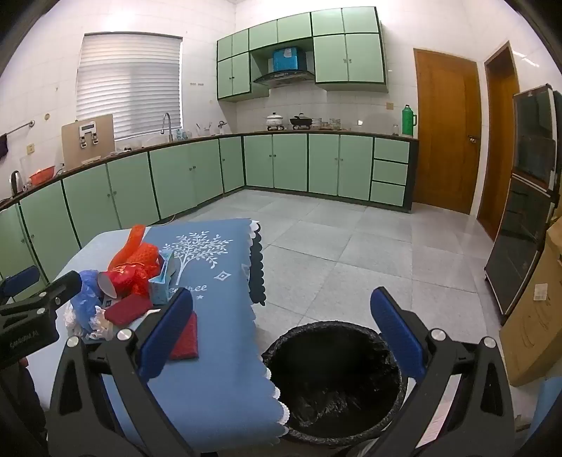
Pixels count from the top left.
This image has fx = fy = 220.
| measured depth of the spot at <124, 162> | 1.37 meters |
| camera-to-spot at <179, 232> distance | 0.57 meters |
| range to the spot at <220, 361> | 0.23 meters |
